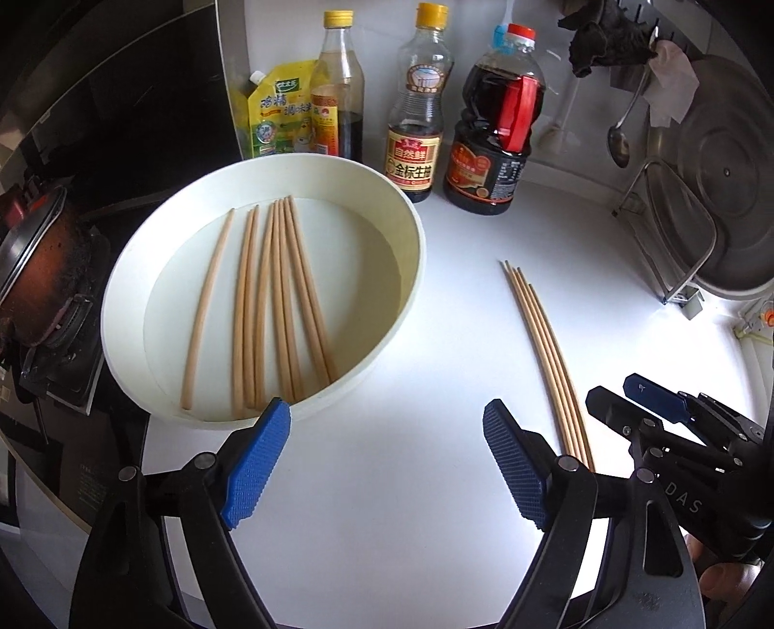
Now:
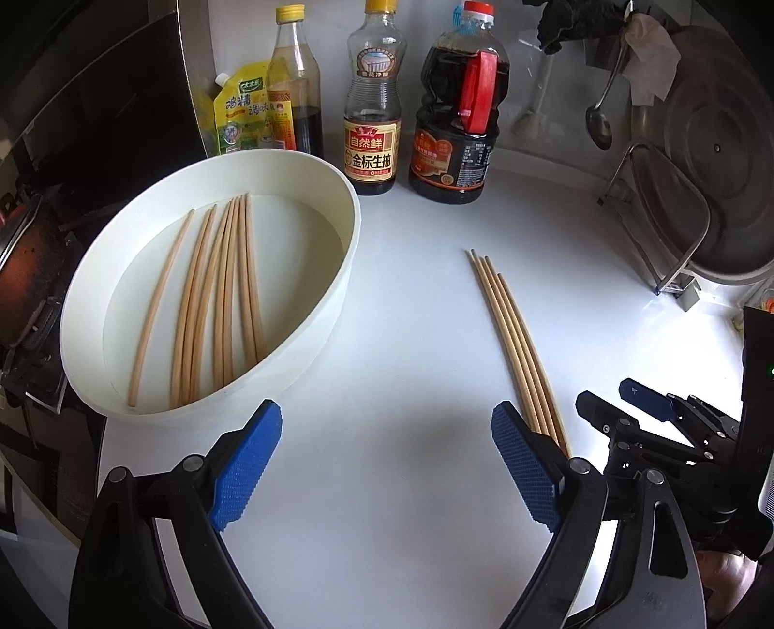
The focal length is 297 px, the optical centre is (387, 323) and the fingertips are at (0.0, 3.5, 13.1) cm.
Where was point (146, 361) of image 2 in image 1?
[200, 362]
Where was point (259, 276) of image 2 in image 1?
[316, 281]
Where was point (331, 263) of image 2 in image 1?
[386, 271]
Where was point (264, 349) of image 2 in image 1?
[332, 356]
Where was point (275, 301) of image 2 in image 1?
[336, 307]
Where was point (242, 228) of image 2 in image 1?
[291, 230]
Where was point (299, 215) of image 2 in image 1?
[347, 221]
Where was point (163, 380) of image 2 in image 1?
[222, 382]
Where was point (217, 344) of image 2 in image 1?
[281, 348]
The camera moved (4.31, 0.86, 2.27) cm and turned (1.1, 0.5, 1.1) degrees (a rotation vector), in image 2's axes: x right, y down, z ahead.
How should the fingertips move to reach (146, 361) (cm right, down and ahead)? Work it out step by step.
In image 1: (200, 362)
Lens distortion: too large to triangulate
Estimated depth ≈ 18.4 cm
Right of the camera ≈ -19.9 cm
Down from the camera ≈ 3.2 cm
Offset = (right, down, depth) - fingertips = (-19.9, 3.2, 18.4) - (0.0, 3.5, 13.1) = (-19.9, -0.3, 5.3) cm
Between the fingers? no
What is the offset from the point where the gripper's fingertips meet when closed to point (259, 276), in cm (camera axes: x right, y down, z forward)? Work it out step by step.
In image 1: (316, 281)
Lens distortion: too large to triangulate
Estimated depth ≈ 23.6 cm
Right of the camera ≈ -11.0 cm
Down from the camera ≈ -4.0 cm
Offset = (right, down, depth) - fingertips = (-11.0, -4.0, 23.6) - (0.0, 3.5, 13.1) = (-11.0, -7.5, 10.5) cm
Between the fingers? no
